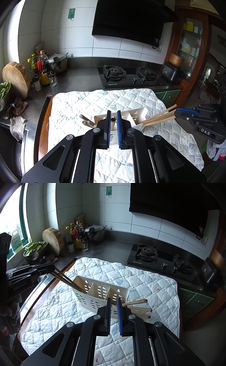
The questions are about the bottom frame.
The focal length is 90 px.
**Distance from the cream slotted utensil holder seen at (101, 294) to the white quilted mat seen at (141, 281)?**
263 millimetres.

**Compared with the point at (144, 288), is the cream slotted utensil holder seen at (101, 294) farther from the camera?**
No.

**Compare the point at (172, 235) with the white quilted mat seen at (141, 281): which one is closer to the camera?**
The white quilted mat seen at (141, 281).

**Report the depth value at the point at (42, 294).**
402 millimetres.

**How far is the point at (131, 300) from where the picture was taken?**
401 millimetres.

**Not the pixel distance, the real one: how far is the point at (172, 235) from the point at (131, 300)?**
900 millimetres.

**Of the point at (124, 301) and the point at (103, 222), which sits deeper in the scene?**
The point at (103, 222).

